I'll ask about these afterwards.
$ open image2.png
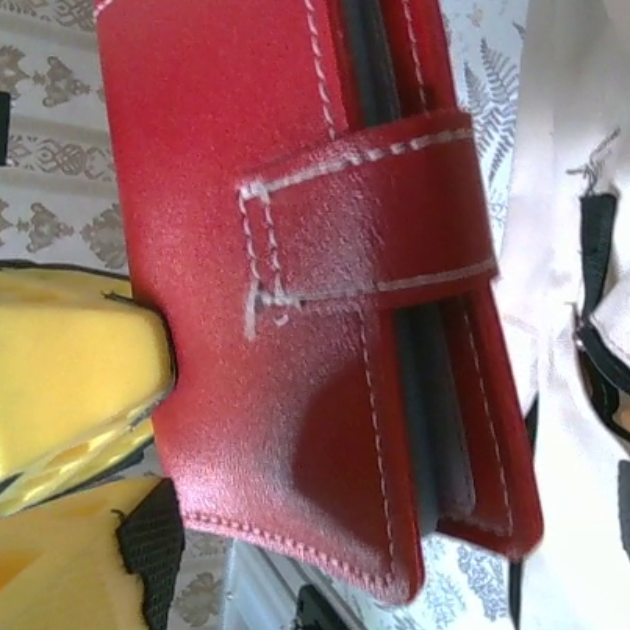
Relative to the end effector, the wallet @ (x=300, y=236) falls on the left.
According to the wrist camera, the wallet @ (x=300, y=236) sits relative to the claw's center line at 3.8 cm up.
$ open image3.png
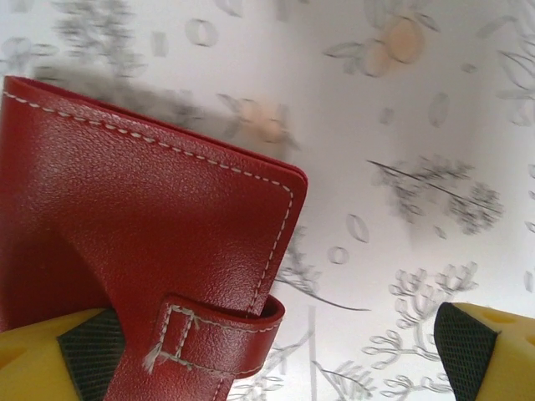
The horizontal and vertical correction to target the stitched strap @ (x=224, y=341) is 1.4 cm left and 0.2 cm down.
